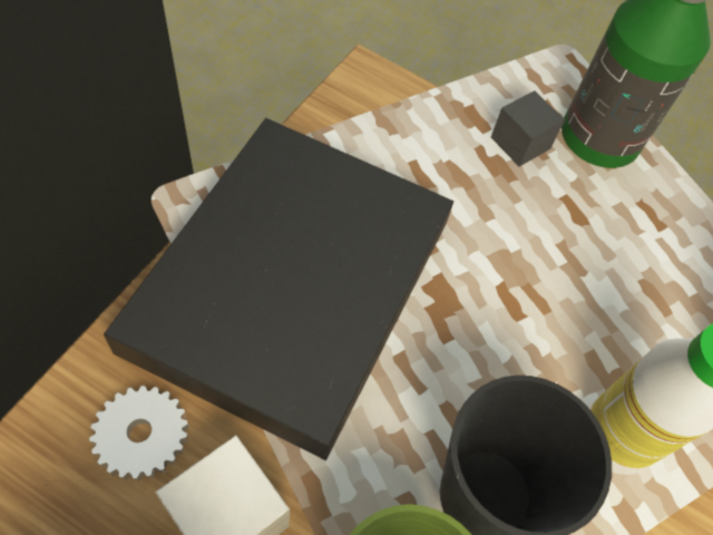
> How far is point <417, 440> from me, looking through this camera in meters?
0.433 m
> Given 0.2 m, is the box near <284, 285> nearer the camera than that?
No
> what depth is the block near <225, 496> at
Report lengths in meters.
0.363 m
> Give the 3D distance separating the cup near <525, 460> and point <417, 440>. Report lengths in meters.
0.064 m
